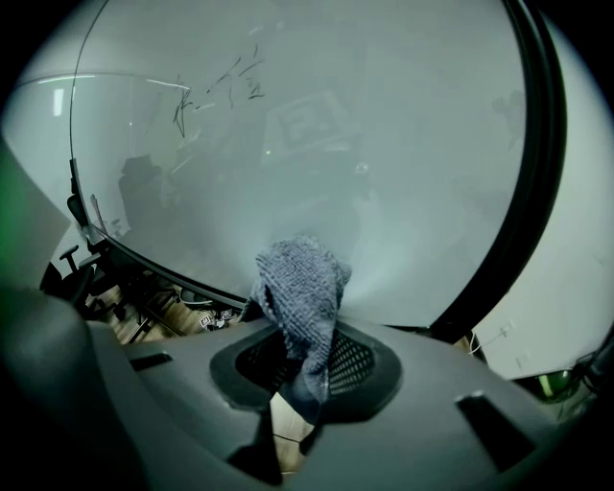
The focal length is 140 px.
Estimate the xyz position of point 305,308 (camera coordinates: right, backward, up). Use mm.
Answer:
(-1, -79, -37)

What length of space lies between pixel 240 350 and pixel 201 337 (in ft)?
0.074

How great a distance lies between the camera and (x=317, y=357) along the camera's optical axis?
7.6 centimetres

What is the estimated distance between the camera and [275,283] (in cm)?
8.4

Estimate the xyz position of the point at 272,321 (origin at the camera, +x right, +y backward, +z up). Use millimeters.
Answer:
(-22, -84, -49)

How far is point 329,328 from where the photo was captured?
79 millimetres

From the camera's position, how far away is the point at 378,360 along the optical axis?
0.169 ft

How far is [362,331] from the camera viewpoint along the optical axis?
7.3 centimetres

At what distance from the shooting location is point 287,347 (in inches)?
3.21

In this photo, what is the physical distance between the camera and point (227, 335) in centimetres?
6.4

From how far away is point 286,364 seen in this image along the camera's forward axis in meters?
0.082

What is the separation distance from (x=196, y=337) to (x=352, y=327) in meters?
0.087

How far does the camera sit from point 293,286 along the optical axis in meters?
0.084

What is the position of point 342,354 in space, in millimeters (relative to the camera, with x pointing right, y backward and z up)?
(21, -75, -67)

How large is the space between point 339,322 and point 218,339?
0.070 meters

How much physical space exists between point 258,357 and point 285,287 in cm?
4.2
